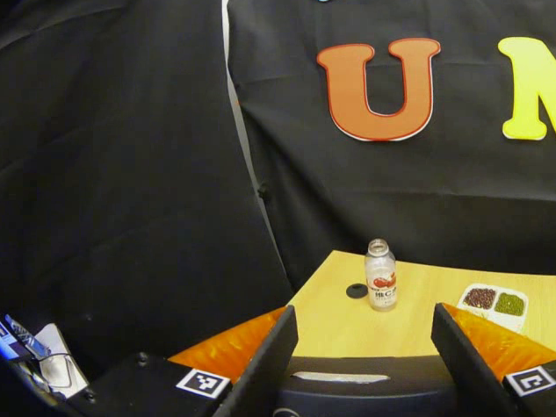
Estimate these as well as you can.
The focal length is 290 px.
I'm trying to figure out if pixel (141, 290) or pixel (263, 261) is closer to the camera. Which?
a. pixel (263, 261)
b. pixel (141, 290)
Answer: b.
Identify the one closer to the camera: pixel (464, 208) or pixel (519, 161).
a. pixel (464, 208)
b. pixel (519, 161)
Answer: b.
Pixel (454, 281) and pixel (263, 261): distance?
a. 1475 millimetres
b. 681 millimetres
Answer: b.
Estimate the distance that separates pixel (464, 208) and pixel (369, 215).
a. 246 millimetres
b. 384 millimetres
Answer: a.
